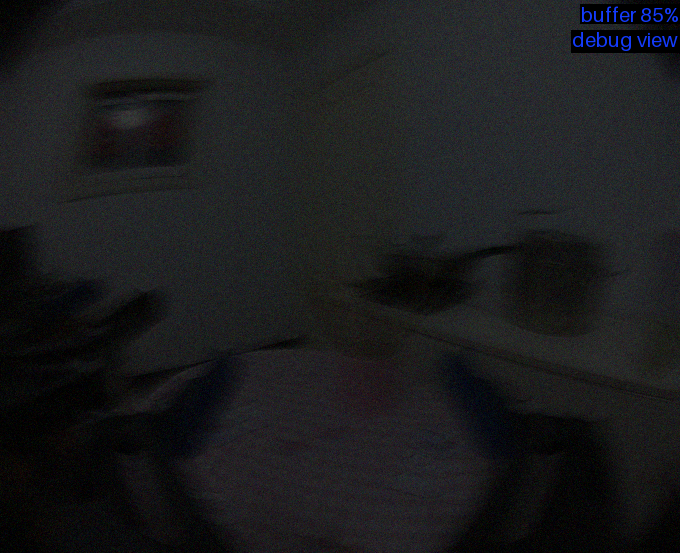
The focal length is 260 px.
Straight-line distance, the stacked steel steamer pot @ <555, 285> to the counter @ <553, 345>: 5 inches.
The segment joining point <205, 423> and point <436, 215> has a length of 41 inches.
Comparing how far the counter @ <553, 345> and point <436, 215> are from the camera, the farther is point <436, 215>.
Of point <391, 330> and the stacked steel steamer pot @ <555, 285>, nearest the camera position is the stacked steel steamer pot @ <555, 285>.
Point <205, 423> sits 3 inches from the camera.
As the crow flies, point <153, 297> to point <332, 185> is 55 inches.
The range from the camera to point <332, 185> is 56 inches.
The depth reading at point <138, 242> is 47 inches.
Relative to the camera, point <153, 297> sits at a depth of 6 inches.
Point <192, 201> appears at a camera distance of 54 inches.
